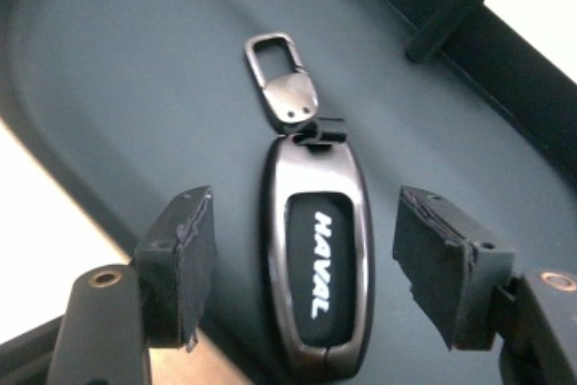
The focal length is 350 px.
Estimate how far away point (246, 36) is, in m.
0.153
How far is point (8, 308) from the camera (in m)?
0.125
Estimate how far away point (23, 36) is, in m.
0.144
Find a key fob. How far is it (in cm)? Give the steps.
Position in the image: (319, 233)
Opposite edges: (268, 261), (372, 253)
Span in pixels = sqrt((372 - 268)^2 + (261 - 253)^2) = 104 px
Actual span ≈ 3.3 cm
Distance from the camera = focal length * actual span / span in pixels = 350 * 3.3 / 104 = 11.1 cm
